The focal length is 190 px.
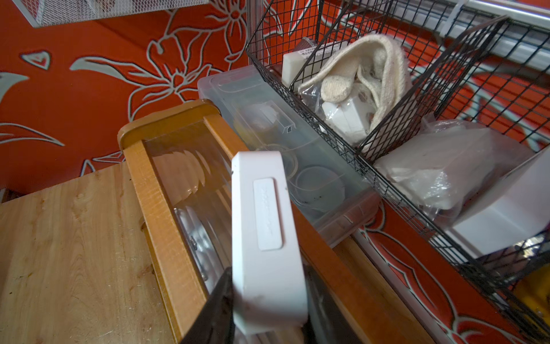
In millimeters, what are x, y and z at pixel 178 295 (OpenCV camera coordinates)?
(-57, 75, 121)

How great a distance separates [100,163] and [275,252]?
0.73 metres

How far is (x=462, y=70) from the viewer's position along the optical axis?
21.4cm

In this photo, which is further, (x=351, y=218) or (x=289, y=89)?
(x=351, y=218)

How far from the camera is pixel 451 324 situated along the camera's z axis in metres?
0.34

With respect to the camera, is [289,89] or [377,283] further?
[377,283]

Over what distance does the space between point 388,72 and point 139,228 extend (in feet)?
1.76

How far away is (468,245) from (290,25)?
0.48 metres

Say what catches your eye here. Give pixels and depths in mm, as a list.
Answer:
- clock (265, 227): 91 mm

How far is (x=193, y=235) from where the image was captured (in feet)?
0.49

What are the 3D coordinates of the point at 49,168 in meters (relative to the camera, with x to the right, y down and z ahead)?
(-0.608, 0.004, 0.532)

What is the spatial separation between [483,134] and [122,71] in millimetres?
663

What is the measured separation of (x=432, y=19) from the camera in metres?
0.20

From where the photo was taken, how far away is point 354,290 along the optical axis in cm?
12.5

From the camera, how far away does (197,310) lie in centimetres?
11.6

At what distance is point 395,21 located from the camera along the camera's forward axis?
234mm

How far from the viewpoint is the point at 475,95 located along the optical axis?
21.6 cm
